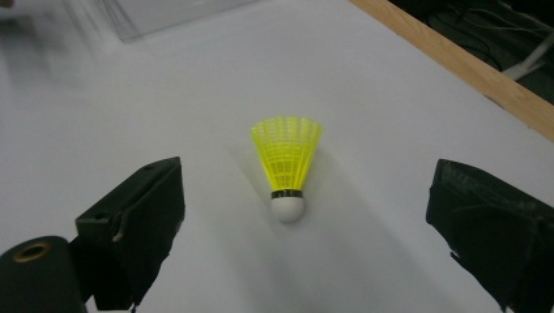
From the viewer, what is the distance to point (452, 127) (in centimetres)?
31.3

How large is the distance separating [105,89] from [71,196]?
0.423 feet

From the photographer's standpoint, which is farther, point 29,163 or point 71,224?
point 29,163

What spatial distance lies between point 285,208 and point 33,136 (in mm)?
257

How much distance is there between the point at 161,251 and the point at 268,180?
0.19 metres

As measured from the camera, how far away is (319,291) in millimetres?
214

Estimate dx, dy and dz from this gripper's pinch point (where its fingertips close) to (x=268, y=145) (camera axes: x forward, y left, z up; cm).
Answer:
(12.5, 1.6, 1.6)

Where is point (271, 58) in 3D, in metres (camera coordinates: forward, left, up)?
(0.357, 0.007, 0.124)

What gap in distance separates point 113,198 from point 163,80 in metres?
0.29

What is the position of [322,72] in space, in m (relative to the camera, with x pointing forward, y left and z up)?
(0.349, -0.056, 0.103)

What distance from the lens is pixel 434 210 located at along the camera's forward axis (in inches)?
3.38

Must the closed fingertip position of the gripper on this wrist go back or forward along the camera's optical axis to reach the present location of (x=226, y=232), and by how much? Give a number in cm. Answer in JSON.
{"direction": "forward", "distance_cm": 12.1}

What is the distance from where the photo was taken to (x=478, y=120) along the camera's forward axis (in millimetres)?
321

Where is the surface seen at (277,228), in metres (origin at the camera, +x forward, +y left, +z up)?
(0.238, -0.001, -0.061)

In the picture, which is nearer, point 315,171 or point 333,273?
point 333,273

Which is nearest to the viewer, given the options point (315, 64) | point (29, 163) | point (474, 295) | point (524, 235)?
point (524, 235)

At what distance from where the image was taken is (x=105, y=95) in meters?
0.31

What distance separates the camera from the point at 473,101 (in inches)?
13.32

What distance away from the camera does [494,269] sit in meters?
0.07

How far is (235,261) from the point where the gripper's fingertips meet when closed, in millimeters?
139

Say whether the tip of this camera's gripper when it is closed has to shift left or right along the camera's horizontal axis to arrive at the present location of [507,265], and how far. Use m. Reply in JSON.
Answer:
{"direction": "right", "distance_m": 0.043}

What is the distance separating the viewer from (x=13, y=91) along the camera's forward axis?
0.31 m

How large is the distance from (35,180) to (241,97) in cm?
20.6

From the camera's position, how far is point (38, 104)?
29.7 centimetres

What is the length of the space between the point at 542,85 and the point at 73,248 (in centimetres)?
202.7

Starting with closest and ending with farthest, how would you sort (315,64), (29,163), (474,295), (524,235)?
1. (524,235)
2. (474,295)
3. (29,163)
4. (315,64)

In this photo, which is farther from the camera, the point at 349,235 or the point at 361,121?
the point at 361,121
